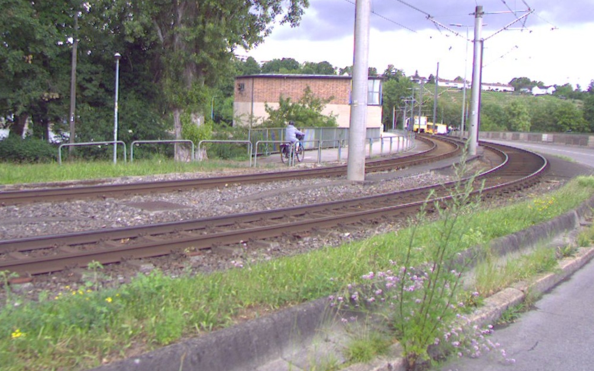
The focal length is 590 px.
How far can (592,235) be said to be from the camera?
890cm

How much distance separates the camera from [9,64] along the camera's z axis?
1901cm

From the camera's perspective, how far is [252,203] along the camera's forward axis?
37.5 ft

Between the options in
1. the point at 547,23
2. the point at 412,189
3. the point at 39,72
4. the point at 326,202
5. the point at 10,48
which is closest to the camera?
the point at 326,202

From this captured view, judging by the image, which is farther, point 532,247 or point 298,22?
point 298,22

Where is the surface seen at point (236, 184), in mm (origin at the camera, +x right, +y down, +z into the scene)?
(-1405, -7, 13525)

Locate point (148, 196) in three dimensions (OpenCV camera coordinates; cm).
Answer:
(-286, 21, 1111)

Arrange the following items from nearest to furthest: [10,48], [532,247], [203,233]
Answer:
[532,247], [203,233], [10,48]

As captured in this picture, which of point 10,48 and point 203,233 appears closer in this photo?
point 203,233

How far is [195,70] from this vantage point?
21315mm

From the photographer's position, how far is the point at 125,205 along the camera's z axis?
32.4 feet

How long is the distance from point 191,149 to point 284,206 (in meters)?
11.6

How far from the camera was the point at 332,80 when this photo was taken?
178 feet

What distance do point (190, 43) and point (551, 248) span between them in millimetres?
15445

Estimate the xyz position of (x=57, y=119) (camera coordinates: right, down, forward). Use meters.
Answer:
(-10.69, -2.81, 24.92)

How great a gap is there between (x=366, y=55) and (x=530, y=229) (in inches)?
340

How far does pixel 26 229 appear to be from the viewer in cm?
775

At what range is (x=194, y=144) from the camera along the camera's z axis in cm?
2126

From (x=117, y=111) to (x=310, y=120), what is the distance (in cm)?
1437

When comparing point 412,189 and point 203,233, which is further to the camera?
point 412,189

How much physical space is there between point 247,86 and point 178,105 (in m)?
35.0

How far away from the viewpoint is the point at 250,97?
182ft

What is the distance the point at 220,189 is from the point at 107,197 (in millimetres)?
2797
